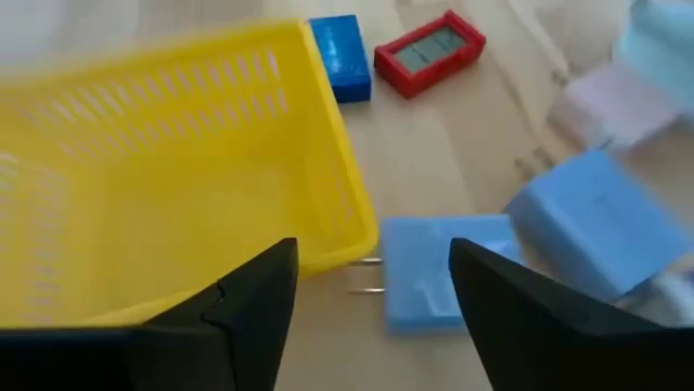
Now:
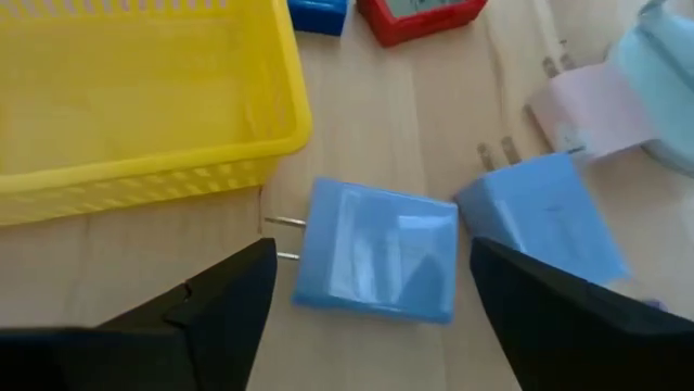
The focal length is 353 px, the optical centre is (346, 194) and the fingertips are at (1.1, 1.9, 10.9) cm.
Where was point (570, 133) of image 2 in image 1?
[596, 129]
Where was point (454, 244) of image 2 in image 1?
[519, 249]
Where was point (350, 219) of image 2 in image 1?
[420, 249]
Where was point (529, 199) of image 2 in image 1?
[574, 195]
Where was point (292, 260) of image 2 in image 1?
[379, 293]
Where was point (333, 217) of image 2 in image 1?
[406, 251]
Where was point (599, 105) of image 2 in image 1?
[616, 99]
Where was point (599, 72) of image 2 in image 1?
[607, 71]
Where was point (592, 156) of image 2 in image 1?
[627, 143]
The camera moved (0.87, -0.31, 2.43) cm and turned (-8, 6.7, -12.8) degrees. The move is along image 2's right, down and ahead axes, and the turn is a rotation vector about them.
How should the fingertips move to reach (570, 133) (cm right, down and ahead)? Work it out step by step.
Same point in image 1: (596, 129)
Lens distortion: small
With the camera's turn undone = (596, 129) rotated by (8, -6.7, 12.8) degrees = (557, 134)
Parallax in x = 557 - 570 = -13 px
Pixels from centre = 557 - 346 = 211 px
Depth = (focal length × move right - pixels from centre × move ahead) / parallax = (353 × 0.87 - 211 × 2.43) / (-13) = (307.11 - 512.73) / (-13) = -205.62 / (-13) = 15.8 cm
Right of the camera ≈ 10.2 cm
Down from the camera ≈ -2.8 cm
Offset = (right, down, depth) - fingertips = (10.2, -2.8, 15.8) - (1.1, 1.9, 10.9) = (9.1, -4.7, 4.9) cm
Between the fingers? no
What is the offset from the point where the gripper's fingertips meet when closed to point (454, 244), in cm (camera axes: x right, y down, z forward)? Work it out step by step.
Same point in image 1: (519, 249)
Lens distortion: small
With the camera's turn undone = (519, 249) rotated by (8, -6.7, 12.8) degrees = (458, 228)
Parallax in y = 228 - 244 = -16 px
Pixels from centre = 228 - 194 = 34 px
Depth = (focal length × move down - pixels from centre × move ahead) / parallax = (353 × (-0.31) - 34 × 2.43) / (-16) = (-109.43 - 82.62) / (-16) = -192.05 / (-16) = 12.0 cm
Right of the camera = (x - centre x) × depth / focal length = (454 - 346) × 12.0 / 353 = 3.7 cm
Down from the camera = (y - centre y) × depth / focal length = (244 - 194) × 12.0 / 353 = 1.7 cm
Offset = (right, down, depth) - fingertips = (3.7, 1.7, 12.0) - (1.1, 1.9, 10.9) = (2.6, -0.2, 1.1) cm
Between the fingers? maybe
